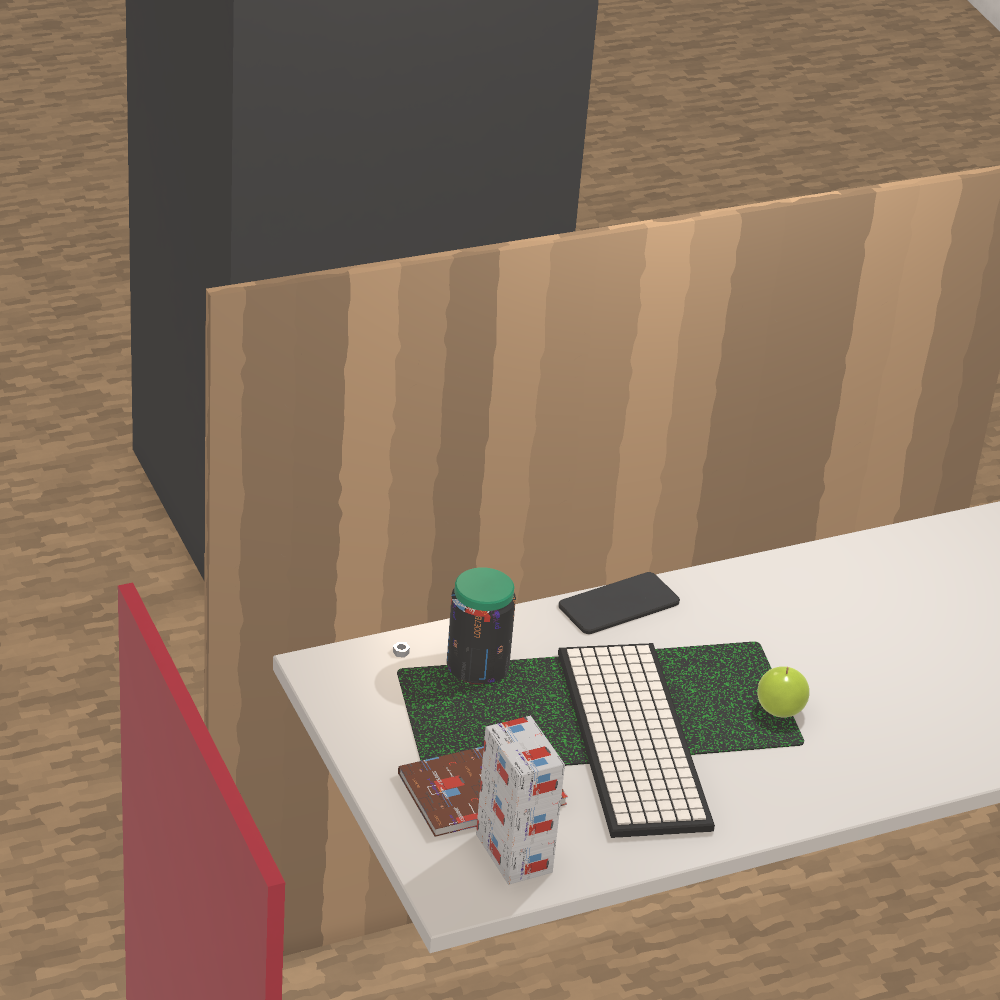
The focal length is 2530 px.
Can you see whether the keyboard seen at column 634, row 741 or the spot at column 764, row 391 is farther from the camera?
The spot at column 764, row 391, by depth.
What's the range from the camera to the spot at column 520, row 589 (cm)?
Roughly 379 cm.
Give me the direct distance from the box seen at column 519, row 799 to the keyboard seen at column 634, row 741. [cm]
Estimated: 32 cm.
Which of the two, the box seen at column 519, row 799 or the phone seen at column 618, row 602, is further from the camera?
The phone, it's more distant.
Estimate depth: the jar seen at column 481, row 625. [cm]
That's 325 cm.
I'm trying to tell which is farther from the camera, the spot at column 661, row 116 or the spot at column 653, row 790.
That's the spot at column 661, row 116.
